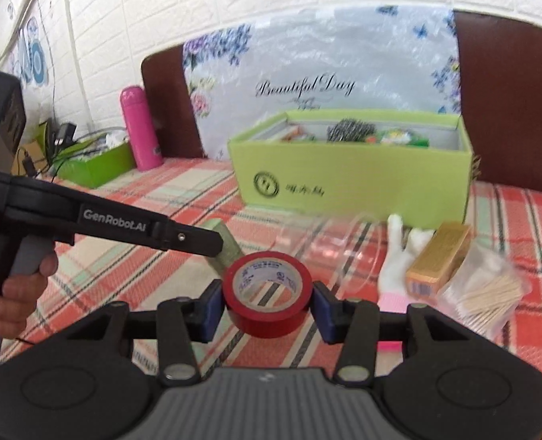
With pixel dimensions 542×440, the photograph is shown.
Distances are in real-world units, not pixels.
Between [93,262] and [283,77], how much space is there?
15.41 inches

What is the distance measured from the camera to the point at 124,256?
1.104 ft

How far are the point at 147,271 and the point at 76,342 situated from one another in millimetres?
264

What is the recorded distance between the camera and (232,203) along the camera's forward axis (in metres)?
0.401

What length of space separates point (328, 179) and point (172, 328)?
260 millimetres

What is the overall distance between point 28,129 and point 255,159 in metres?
1.178

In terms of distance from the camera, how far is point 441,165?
23.5 centimetres

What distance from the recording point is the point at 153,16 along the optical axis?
1.672 ft

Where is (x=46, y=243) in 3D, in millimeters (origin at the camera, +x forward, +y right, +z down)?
(124, -118, 13)

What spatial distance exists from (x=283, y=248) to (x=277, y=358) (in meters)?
0.127

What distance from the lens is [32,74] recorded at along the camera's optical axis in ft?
3.106

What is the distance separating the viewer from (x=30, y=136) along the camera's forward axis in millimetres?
921

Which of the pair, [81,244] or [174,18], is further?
[174,18]

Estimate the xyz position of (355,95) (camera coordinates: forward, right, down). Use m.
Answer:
(0.394, 0.124, -0.181)

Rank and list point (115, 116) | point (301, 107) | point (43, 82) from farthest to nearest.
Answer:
1. point (43, 82)
2. point (115, 116)
3. point (301, 107)

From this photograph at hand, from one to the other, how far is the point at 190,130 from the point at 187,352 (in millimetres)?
599

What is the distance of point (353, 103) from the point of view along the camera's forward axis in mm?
401

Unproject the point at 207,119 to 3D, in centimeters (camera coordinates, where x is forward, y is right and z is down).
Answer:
(55.4, -12.5, -19.9)

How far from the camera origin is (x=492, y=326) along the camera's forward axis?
0.162 meters

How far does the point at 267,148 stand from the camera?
12.82 inches

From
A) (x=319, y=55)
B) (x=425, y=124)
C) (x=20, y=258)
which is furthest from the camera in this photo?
(x=319, y=55)

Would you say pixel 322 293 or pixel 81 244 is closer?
pixel 322 293

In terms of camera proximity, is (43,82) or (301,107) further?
(43,82)
